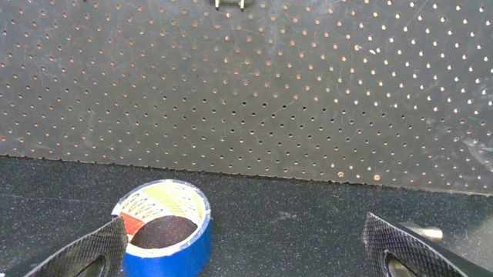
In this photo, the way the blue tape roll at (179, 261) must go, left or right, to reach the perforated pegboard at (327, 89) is right.
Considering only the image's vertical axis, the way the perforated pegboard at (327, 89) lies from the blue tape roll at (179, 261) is up.
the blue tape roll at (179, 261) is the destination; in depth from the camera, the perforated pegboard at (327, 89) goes closer
